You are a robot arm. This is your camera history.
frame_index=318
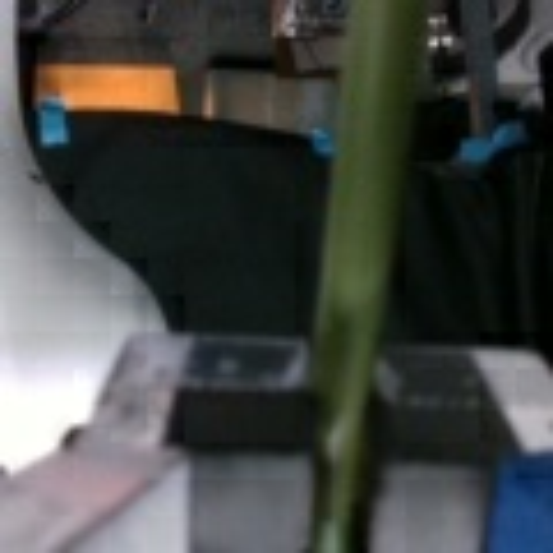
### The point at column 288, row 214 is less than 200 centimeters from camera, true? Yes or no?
Yes.

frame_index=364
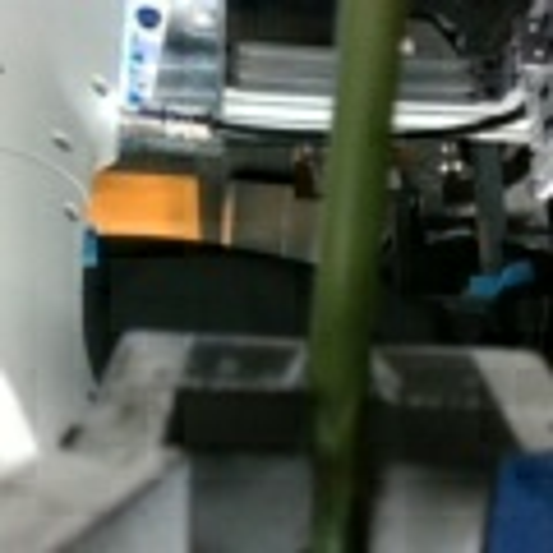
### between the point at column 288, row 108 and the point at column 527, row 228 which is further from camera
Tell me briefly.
The point at column 527, row 228, it's more distant.

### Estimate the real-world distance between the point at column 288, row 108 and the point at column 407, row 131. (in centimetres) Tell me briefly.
11.4 centimeters or so.

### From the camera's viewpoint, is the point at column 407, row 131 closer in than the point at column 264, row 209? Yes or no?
Yes.

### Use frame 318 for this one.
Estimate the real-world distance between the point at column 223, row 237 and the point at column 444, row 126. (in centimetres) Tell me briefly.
Straight line: 54.4 centimeters.

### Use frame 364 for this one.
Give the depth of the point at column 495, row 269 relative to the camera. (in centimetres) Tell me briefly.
Depth: 122.0 centimeters.

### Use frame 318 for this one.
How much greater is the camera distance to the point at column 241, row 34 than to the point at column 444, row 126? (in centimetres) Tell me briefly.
My estimate is 63.0 centimeters.

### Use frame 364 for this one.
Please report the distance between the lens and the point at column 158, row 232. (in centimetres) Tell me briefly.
Looks like 226.9 centimeters.

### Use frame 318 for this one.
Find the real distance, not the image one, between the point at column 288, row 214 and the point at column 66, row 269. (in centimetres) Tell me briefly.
Straight line: 79.8 centimeters.

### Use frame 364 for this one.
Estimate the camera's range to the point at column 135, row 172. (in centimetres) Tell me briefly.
Estimated at 225.2 centimeters.

